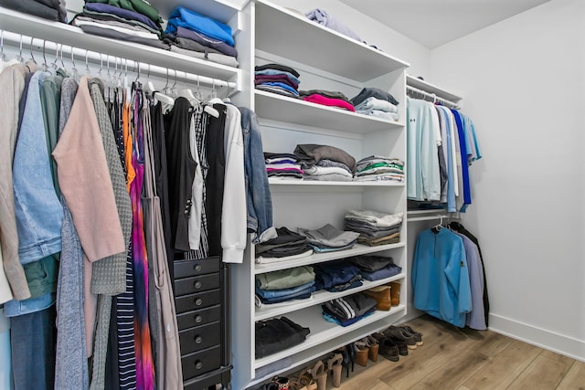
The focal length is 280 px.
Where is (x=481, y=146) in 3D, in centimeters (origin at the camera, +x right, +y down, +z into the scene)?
(163, -42, 239)

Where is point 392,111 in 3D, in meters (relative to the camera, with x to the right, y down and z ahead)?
(0.68, -0.56, 1.87)

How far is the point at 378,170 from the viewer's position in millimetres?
1807

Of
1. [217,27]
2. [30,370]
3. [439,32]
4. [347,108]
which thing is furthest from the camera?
[439,32]

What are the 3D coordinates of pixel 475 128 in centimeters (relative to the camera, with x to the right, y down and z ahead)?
(160, -58, 241)

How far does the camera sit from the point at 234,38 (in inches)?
53.7

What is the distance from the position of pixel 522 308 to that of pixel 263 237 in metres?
2.25

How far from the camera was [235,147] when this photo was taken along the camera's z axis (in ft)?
3.71

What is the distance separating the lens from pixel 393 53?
2385mm

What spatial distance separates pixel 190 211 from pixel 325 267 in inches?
39.5

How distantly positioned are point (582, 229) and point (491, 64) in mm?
1438

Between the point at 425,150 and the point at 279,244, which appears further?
the point at 425,150

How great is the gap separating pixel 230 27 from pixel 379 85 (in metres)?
1.17

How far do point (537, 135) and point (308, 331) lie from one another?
2207 mm

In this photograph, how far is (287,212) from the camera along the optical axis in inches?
69.5

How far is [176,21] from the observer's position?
1.21 metres

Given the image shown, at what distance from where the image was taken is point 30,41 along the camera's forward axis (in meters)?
0.90

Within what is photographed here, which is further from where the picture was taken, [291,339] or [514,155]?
[514,155]

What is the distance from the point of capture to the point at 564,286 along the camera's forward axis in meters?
1.97

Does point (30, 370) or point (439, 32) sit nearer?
point (30, 370)

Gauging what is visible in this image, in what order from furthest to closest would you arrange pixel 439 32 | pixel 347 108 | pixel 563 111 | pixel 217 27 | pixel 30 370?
pixel 439 32 → pixel 563 111 → pixel 347 108 → pixel 217 27 → pixel 30 370

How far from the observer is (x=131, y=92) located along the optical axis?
100 cm

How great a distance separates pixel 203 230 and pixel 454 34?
8.98ft
